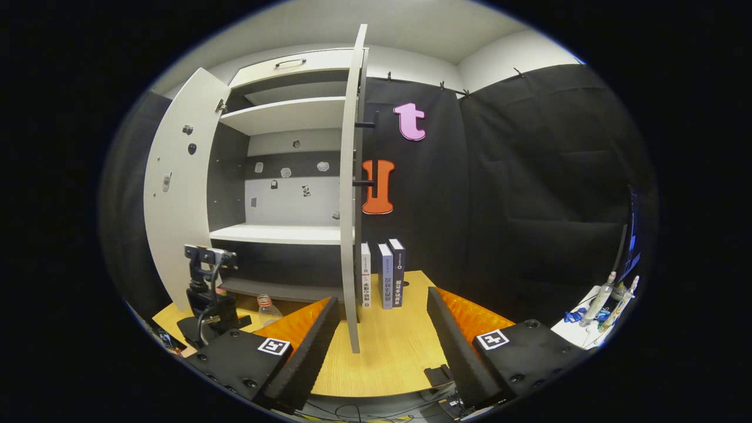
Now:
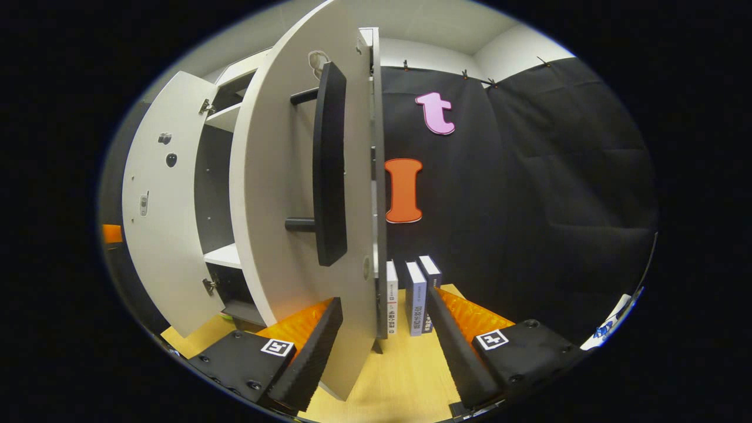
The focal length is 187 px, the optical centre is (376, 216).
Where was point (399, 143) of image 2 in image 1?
[376, 147]
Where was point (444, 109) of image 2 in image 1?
[417, 118]
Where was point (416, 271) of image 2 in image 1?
[385, 248]
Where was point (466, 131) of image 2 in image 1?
[436, 138]
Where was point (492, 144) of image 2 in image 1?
[457, 149]
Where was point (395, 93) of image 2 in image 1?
[376, 103]
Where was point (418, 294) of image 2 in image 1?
[386, 266]
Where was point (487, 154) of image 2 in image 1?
[452, 158]
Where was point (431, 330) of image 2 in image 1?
[401, 304]
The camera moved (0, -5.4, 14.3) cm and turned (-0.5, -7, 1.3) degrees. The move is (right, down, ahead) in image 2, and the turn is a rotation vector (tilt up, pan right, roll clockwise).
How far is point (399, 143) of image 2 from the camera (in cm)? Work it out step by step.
Match in image 1: (376, 147)
Lens distortion: too large to triangulate
Depth ≈ 74.2 cm
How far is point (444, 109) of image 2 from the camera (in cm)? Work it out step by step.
Match in image 1: (417, 118)
Lens distortion: too large to triangulate
Depth ≈ 72.0 cm
